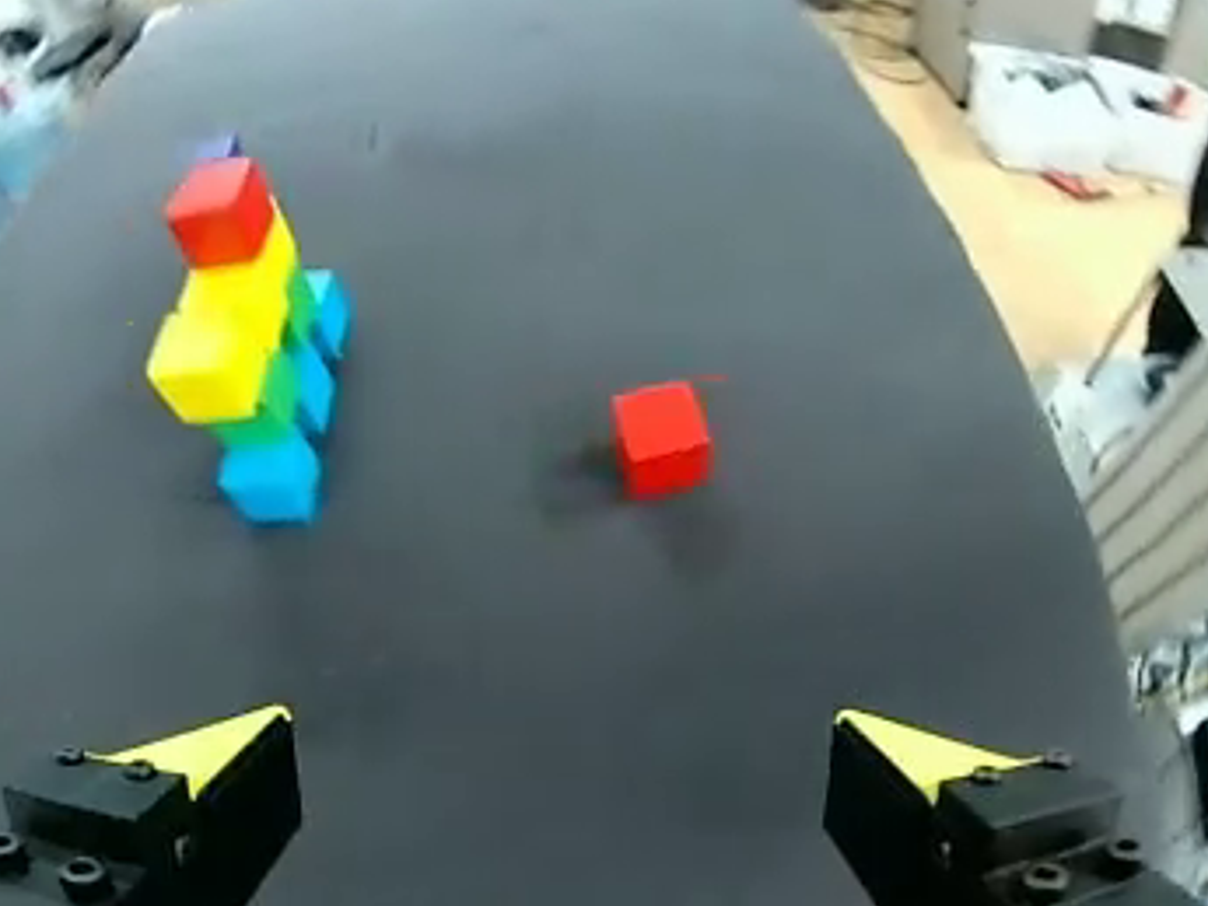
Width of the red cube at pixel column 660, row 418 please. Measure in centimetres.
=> 3.5
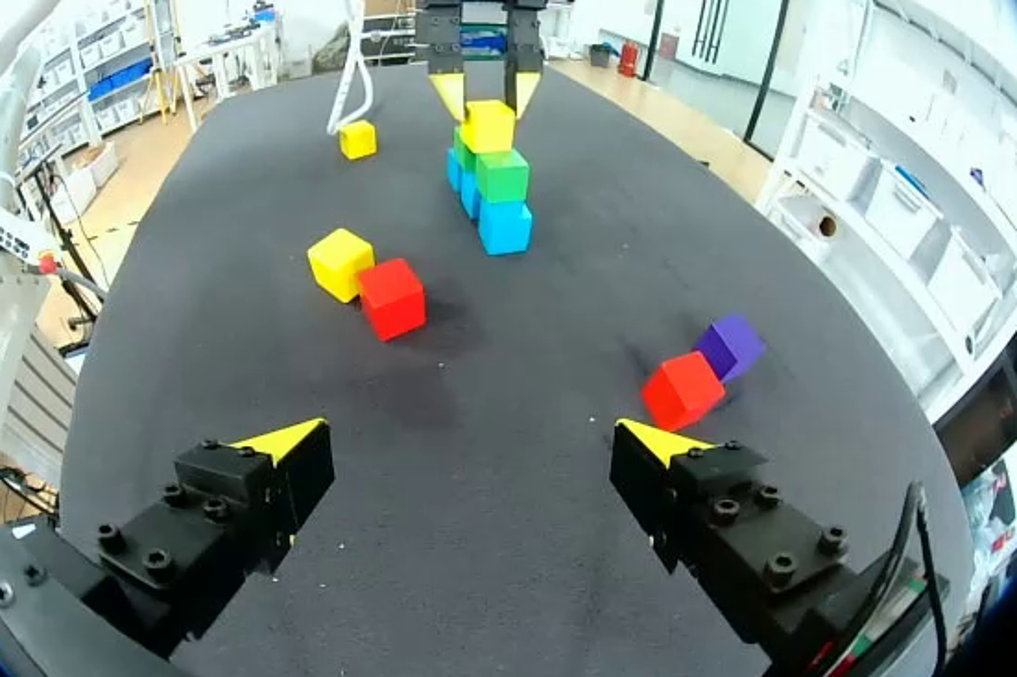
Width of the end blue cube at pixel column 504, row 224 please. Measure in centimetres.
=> 3.6
